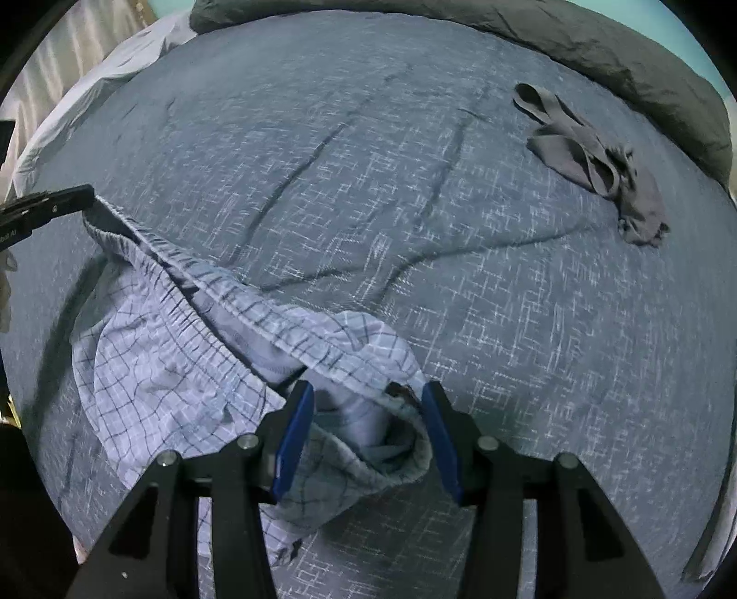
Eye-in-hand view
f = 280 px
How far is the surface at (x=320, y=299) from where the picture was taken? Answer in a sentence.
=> Judging by eye, the surface at (x=320, y=299) is 0.192 metres from the camera.
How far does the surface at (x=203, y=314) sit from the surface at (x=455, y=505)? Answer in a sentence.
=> A string stretched from the surface at (x=455, y=505) to the surface at (x=203, y=314) would measure 0.207 metres.
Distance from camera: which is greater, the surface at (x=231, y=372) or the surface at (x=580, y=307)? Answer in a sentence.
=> In terms of distance to the camera, between the surface at (x=231, y=372) and the surface at (x=580, y=307) the larger belongs to the surface at (x=580, y=307).
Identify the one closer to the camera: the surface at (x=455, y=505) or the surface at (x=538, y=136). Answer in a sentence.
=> Between the surface at (x=538, y=136) and the surface at (x=455, y=505), the nearer to the camera turns out to be the surface at (x=455, y=505).
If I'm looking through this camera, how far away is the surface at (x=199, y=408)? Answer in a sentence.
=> Measured from the camera, the surface at (x=199, y=408) is 0.153 metres away.
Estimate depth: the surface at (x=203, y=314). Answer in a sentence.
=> The z-distance from the camera to the surface at (x=203, y=314) is 0.165 metres.
